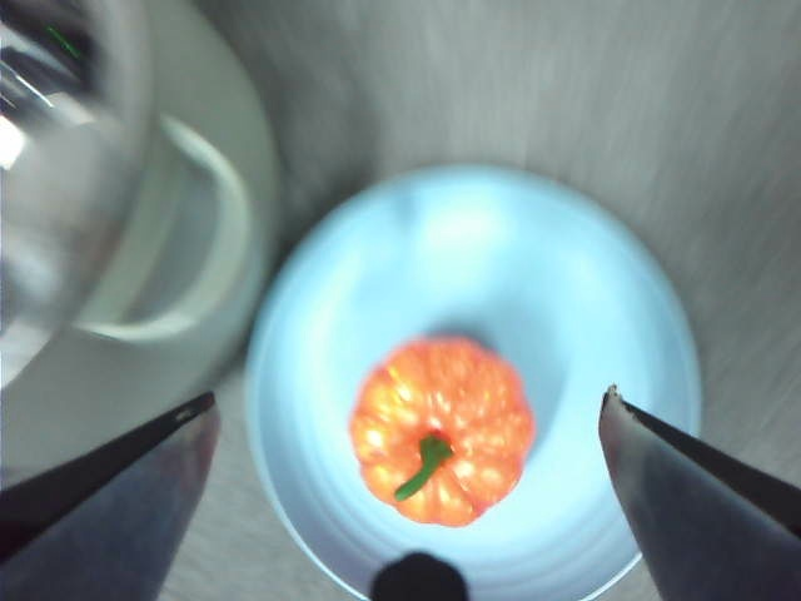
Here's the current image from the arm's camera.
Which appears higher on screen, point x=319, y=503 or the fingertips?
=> the fingertips
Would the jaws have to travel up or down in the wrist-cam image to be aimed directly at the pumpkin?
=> down
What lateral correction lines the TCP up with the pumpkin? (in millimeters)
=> 12 to the right
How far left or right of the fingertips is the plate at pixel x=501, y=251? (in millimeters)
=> 46 to the right
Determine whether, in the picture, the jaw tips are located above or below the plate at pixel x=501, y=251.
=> below
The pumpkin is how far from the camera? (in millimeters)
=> 223
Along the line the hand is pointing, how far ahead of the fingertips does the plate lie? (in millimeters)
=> 157
